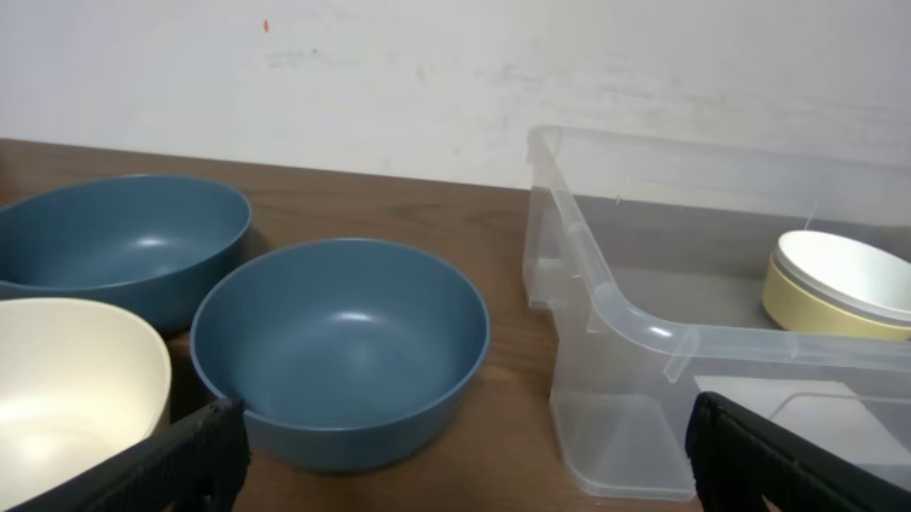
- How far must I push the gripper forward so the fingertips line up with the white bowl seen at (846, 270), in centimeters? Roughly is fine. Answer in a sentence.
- The forward distance from the fingertips along the tool axis to the white bowl seen at (846, 270) is 27 centimeters.
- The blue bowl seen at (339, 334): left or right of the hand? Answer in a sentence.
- In the photo, the blue bowl seen at (339, 334) is found to the left of the gripper.
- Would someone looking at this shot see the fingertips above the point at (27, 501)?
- Yes.
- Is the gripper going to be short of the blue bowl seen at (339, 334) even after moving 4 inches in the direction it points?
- Yes.
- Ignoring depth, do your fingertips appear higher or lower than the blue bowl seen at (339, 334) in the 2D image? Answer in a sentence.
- The fingertips are lower in the 2D image.
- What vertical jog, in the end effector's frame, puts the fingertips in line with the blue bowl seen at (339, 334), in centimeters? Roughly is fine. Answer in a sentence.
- The up/down move of the end effector in its own frame that lines it up with the blue bowl seen at (339, 334) is 13 centimeters down.
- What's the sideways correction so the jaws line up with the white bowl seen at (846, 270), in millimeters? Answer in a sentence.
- The lateral move that lines the hand up with the white bowl seen at (846, 270) is 326 millimeters to the right.
